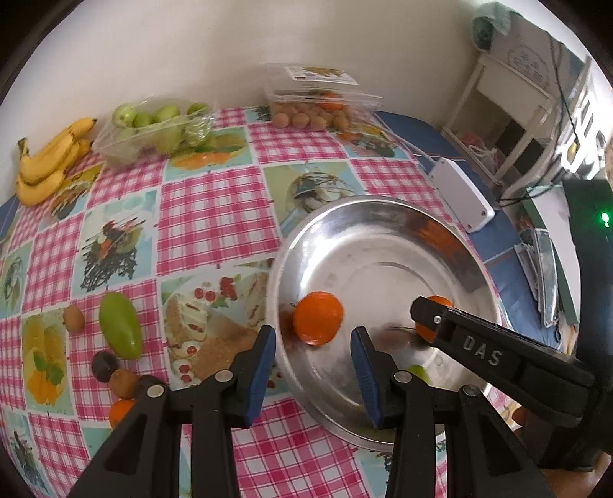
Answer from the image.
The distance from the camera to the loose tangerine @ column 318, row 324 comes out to 6.1 inches.
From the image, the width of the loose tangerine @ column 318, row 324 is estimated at 1.4 inches.
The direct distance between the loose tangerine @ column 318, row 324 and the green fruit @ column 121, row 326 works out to 5.8 inches.
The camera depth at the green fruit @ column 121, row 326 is 5.1 inches.
